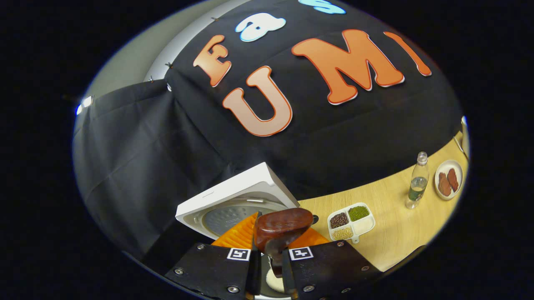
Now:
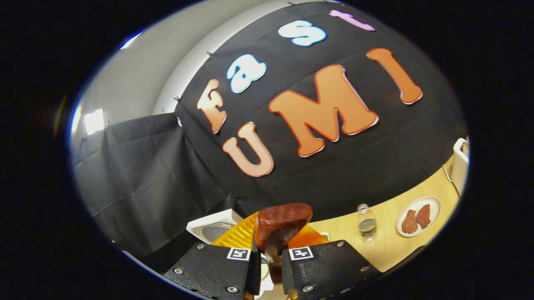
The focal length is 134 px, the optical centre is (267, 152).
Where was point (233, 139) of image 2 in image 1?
[239, 89]
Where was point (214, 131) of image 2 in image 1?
[213, 84]
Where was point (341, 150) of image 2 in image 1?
[373, 102]
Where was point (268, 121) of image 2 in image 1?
[289, 65]
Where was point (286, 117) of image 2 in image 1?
[313, 60]
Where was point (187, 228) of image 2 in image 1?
[178, 216]
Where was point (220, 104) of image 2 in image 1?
[224, 55]
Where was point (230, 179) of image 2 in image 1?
[230, 145]
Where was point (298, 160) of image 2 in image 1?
[325, 109]
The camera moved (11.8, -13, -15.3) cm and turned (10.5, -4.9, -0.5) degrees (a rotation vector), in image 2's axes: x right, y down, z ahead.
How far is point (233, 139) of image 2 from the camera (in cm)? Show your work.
In image 1: (239, 89)
Lens distortion: too large to triangulate
Depth ≈ 77.9 cm
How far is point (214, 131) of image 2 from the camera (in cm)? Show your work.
In image 1: (213, 84)
Lens distortion: too large to triangulate
Depth ≈ 84.2 cm
